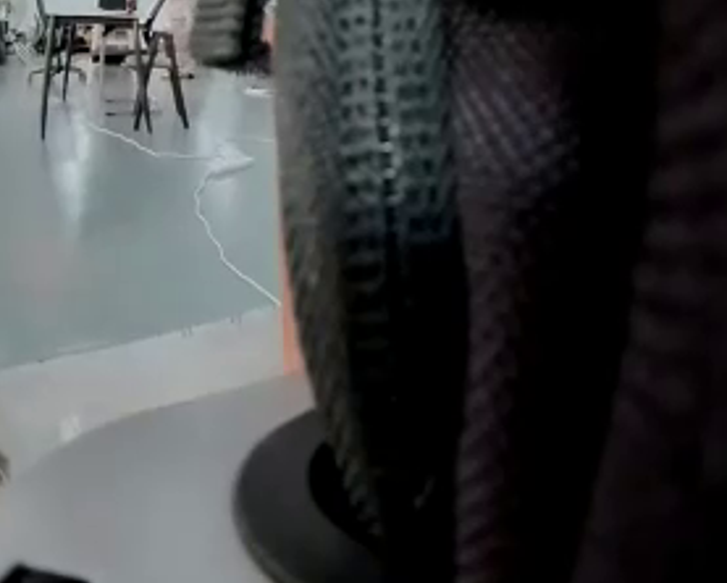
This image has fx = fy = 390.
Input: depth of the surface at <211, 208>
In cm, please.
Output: 175.3 cm
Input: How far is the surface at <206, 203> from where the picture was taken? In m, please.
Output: 1.784 m
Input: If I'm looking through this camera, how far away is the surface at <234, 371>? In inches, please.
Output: 48.6 in
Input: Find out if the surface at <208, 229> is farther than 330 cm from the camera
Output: no
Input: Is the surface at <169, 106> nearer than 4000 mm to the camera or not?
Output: yes
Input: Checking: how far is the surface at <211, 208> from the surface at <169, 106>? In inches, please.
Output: 76.0 in
